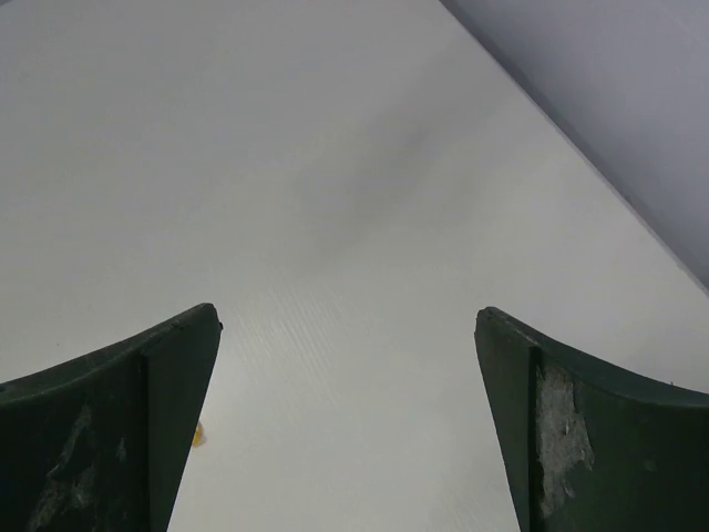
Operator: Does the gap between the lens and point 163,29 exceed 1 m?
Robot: No.
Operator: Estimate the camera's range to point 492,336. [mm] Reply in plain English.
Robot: Looking through the camera, point 492,336 is about 131 mm away.
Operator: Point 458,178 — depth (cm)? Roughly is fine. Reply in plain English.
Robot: The camera sees point 458,178 at a depth of 38 cm.
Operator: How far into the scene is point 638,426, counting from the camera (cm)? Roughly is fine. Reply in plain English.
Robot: From the lens, point 638,426 is about 6 cm away.
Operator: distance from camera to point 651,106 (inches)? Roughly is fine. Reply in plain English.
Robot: The distance between the lens and point 651,106 is 13 in.
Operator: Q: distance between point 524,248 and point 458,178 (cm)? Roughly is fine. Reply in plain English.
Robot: Measured in 3D, the distance from point 524,248 to point 458,178 is 8 cm.
